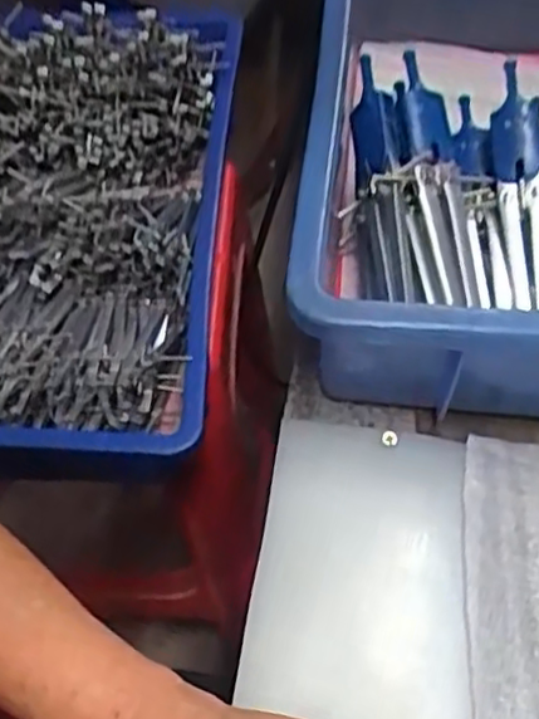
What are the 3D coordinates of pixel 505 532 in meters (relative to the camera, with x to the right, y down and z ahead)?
(0.100, 0.074, 0.332)

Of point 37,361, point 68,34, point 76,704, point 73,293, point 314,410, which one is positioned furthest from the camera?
point 68,34

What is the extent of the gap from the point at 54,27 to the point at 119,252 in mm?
197

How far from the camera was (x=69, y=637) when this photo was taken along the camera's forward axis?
0.895ft

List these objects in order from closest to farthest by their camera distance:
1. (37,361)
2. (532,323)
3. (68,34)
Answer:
(532,323) < (37,361) < (68,34)

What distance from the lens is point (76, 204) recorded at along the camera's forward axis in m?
0.602

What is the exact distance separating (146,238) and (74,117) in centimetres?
14.9

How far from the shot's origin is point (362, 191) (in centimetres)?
39.8

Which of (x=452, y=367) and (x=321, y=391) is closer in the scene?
(x=452, y=367)

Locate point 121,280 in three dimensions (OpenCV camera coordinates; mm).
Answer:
(-112, -55, 624)

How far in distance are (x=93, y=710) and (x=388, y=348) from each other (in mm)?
178

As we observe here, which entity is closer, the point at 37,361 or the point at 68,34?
the point at 37,361

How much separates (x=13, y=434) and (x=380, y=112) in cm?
28.0

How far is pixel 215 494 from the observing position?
0.747 meters

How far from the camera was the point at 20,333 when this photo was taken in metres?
0.546

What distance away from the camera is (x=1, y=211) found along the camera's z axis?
23.44 inches

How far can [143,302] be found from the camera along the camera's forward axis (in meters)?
0.603

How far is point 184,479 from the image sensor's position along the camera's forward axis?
29.33 inches

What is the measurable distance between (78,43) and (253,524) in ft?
1.397

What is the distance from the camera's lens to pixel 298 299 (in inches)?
12.70

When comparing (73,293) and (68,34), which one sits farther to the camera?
(68,34)

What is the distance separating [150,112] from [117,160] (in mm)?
46

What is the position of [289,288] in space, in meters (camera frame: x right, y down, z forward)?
(0.008, -0.026, 0.328)
